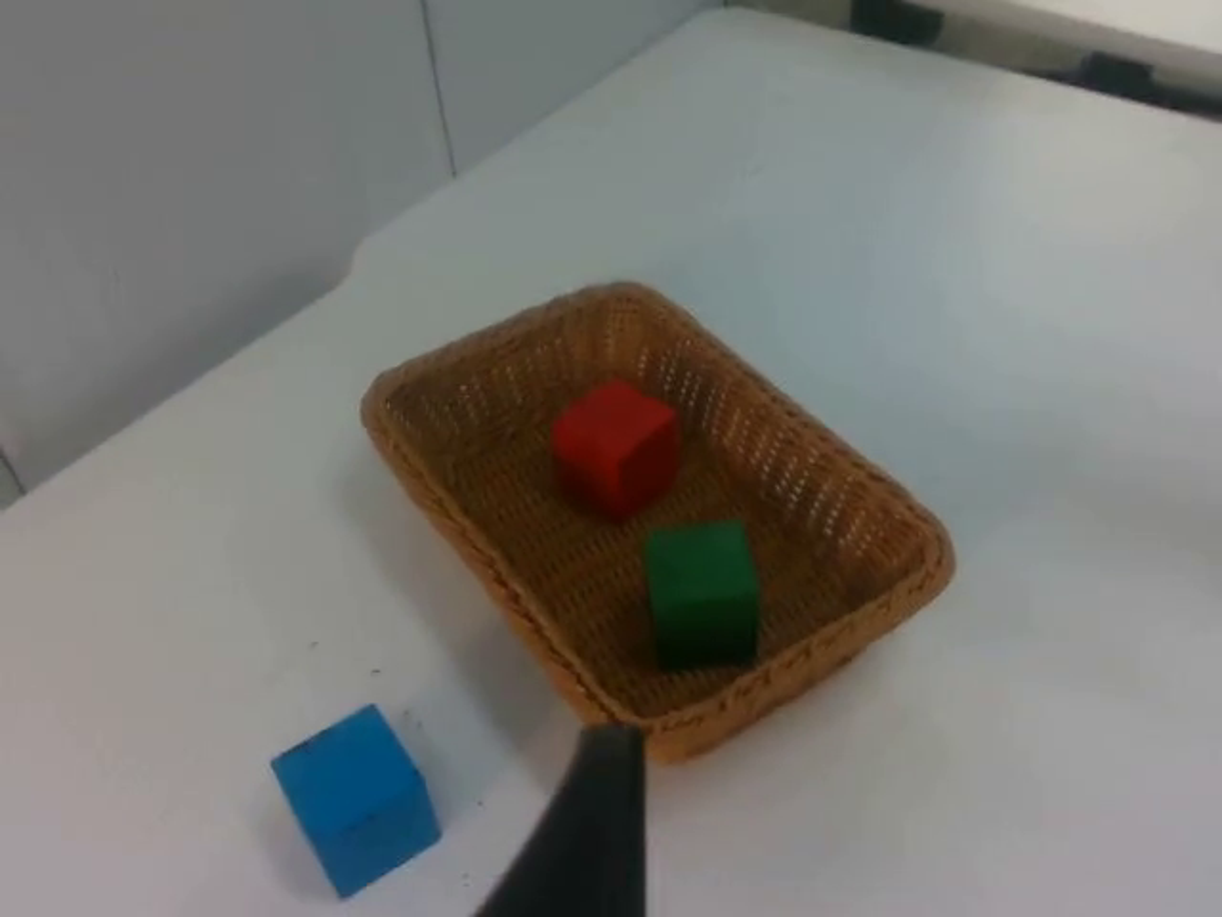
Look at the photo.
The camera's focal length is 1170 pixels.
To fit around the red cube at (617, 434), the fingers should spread 7.4 centimeters.
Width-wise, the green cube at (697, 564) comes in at 4.9 centimeters.
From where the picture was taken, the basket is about 59.7 centimeters away.
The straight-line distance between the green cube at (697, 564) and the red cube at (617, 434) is 10.0 centimeters.
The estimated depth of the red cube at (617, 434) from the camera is 61.6 centimeters.
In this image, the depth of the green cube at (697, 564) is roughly 54.8 centimeters.
